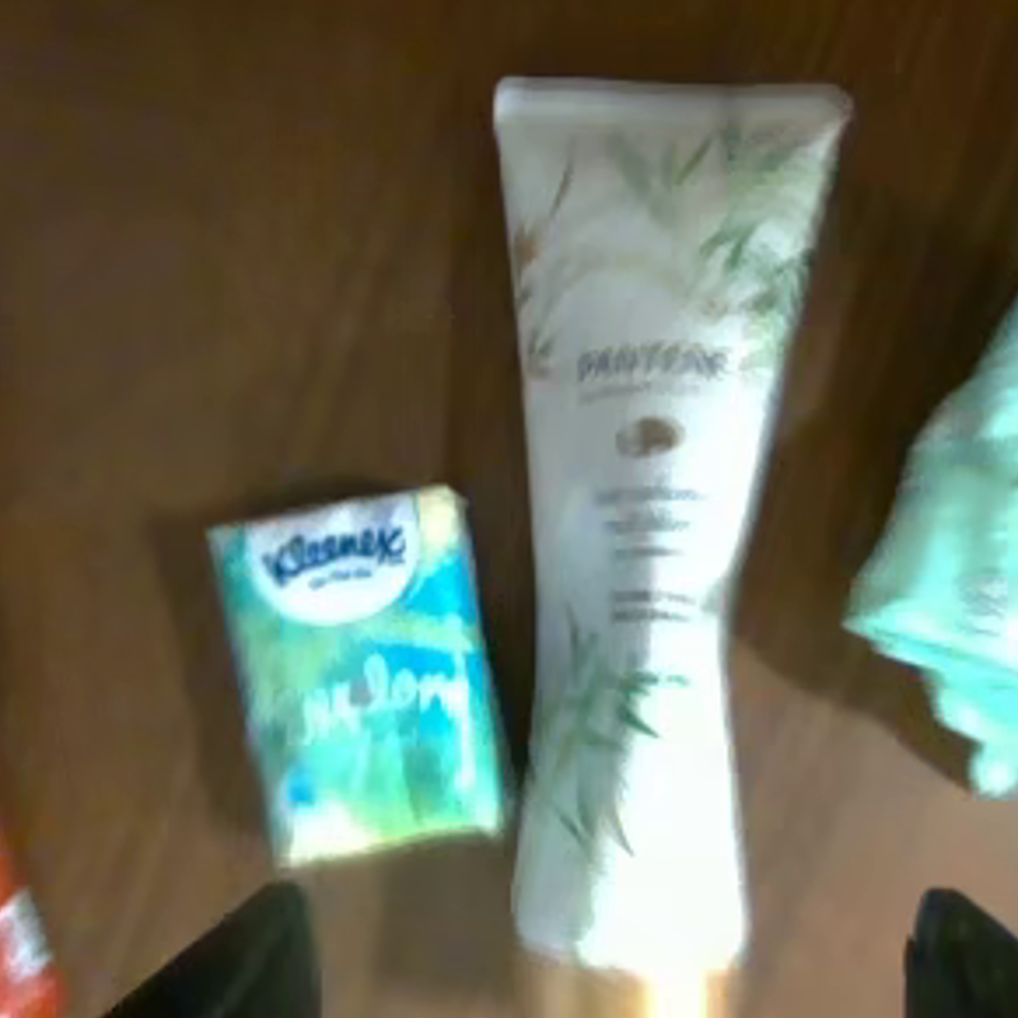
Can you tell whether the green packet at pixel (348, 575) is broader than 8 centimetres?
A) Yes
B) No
B)
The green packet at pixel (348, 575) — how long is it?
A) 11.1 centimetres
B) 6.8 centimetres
B)
